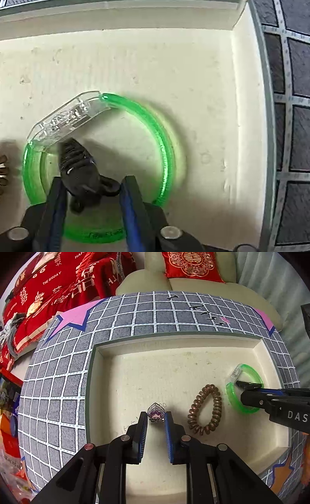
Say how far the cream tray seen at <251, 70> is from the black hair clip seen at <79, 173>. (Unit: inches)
3.8in.

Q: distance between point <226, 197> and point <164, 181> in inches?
1.5in.

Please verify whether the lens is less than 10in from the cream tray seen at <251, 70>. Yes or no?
Yes.

